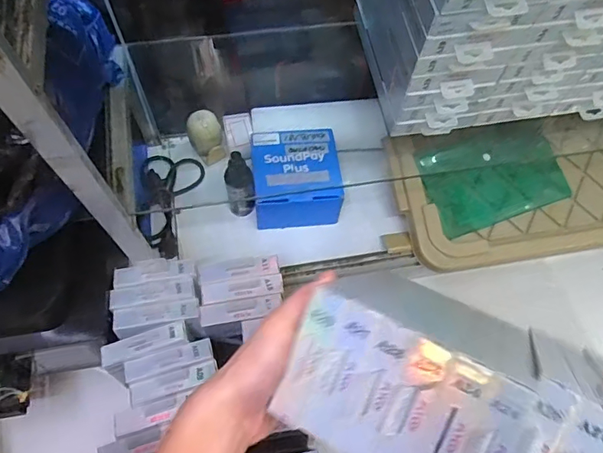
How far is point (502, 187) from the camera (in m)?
0.755
